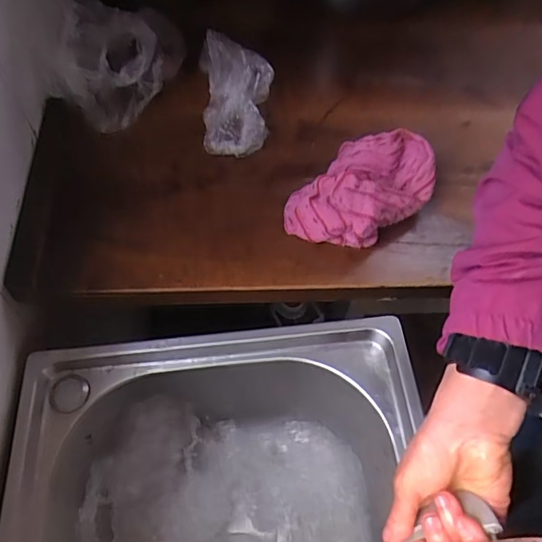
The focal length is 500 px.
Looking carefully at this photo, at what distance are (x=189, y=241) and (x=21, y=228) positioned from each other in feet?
0.57

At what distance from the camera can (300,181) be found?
0.56m

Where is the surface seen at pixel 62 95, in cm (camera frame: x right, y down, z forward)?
(-24.1, -20.3, 58.1)

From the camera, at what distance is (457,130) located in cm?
61.3

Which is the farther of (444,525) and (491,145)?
(491,145)

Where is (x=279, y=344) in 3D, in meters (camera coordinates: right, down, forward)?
(0.008, 0.074, 0.508)

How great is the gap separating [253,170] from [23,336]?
0.29 meters

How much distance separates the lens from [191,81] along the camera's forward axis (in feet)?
2.04

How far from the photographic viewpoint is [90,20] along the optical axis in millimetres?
513

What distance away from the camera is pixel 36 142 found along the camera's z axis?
56.6 cm

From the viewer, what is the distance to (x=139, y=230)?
521 mm

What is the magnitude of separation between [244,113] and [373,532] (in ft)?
1.57

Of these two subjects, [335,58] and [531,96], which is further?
[335,58]

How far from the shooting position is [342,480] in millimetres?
601

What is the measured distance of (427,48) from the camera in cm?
74.6

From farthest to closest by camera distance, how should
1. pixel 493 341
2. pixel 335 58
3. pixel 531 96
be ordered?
pixel 335 58 > pixel 493 341 > pixel 531 96

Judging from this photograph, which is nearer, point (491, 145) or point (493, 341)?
point (493, 341)

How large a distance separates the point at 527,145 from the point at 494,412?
17.8cm

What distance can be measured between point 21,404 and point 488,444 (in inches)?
16.70

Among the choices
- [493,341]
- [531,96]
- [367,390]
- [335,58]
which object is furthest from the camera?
[335,58]

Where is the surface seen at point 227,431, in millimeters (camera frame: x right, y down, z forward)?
(-55, 203, 636)

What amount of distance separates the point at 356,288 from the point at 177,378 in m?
0.21

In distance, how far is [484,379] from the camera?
340mm
